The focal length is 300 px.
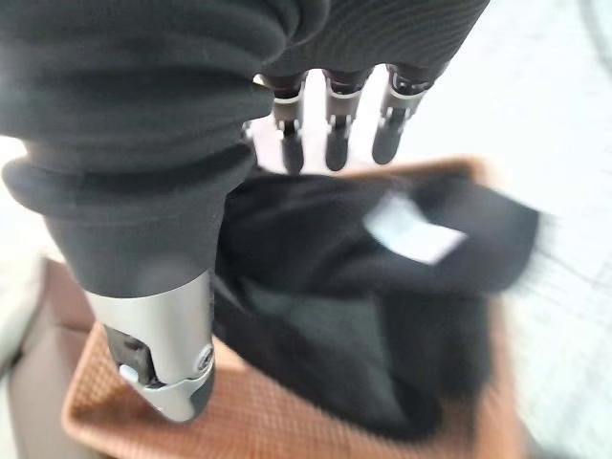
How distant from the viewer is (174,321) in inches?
2.78

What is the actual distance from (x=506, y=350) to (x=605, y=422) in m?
0.279

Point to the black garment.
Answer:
[362,287]

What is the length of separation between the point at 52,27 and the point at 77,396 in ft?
1.160

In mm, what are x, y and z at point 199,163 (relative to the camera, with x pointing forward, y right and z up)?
(57, -18, 15)

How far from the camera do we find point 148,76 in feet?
0.142

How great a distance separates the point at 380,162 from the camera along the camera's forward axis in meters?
0.177

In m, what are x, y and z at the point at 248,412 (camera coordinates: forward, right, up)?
(0.323, -0.047, -0.181)

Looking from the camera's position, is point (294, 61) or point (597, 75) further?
point (597, 75)

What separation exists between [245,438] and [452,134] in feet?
1.951

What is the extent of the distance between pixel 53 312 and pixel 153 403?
44.0 centimetres

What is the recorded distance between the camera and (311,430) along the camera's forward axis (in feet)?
0.974

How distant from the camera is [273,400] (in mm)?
336

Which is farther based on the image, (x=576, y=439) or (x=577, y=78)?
(x=577, y=78)

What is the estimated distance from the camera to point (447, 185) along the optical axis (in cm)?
24.8

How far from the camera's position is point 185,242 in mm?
63

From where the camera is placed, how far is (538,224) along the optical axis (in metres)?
0.214

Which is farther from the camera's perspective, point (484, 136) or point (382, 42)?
point (484, 136)
